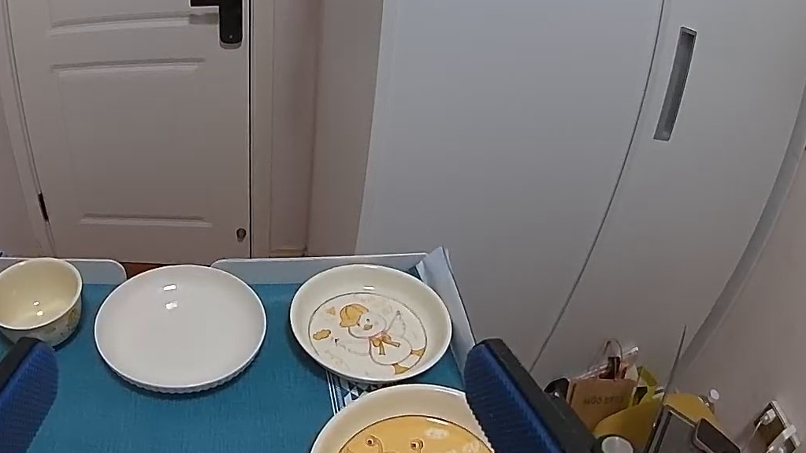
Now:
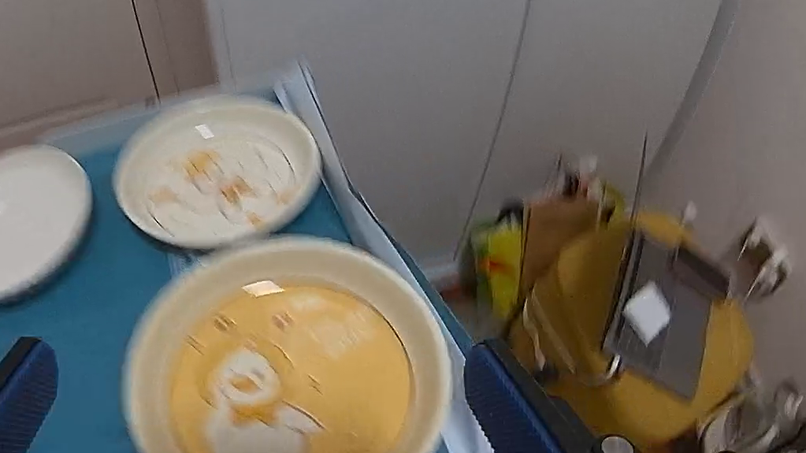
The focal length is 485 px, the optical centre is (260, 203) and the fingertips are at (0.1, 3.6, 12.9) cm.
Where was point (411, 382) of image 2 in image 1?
out of view
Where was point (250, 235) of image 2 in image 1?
[392, 377]
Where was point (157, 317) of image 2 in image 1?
[327, 427]
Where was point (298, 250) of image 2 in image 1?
[434, 395]
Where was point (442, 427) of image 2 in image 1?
out of view
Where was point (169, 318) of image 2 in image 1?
[335, 432]
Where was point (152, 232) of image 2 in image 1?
[319, 361]
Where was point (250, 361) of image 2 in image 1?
out of view
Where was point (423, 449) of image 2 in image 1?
out of view
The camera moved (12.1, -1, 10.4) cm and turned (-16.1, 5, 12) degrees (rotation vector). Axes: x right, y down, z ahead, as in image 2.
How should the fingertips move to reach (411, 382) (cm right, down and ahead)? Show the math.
Same point in image 1: out of view, so can't triangulate
Estimated depth ≈ 28.9 cm
Right of the camera ≈ 9.8 cm
Down from the camera ≈ 11.7 cm
From the fingertips = (right, down, depth) - fingertips = (9.8, 11.7, 28.9) - (0.1, 3.6, 12.9) = (9.7, 8.1, 16.0) cm
Would closing now pinch that exact spot? no
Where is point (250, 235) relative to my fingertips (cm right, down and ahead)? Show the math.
Same point in image 1: (392, 377)
Lens distortion: too large to triangulate
Estimated depth ≈ 37.3 cm
Right of the camera = (x - centre x) * depth / focal length = (250 - 260) * 37.3 / 485 = -0.8 cm
Down from the camera = (y - centre y) * depth / focal length = (235 - 203) * 37.3 / 485 = 2.5 cm
From the fingertips = (right, down, depth) - fingertips = (-0.8, 2.5, 37.3) - (0.1, 3.6, 12.9) = (-0.9, -1.1, 24.4) cm
Would closing now pinch that exact spot? no
